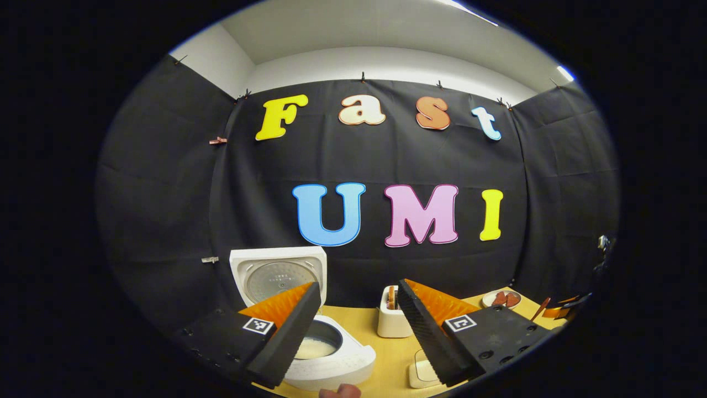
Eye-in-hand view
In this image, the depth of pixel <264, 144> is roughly 31.8in.
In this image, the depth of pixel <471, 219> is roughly 27.7in.
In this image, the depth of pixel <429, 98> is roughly 30.3in.
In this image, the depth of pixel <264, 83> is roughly 34.2in.
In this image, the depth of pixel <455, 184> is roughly 28.5in.
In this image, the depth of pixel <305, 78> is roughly 33.6in.
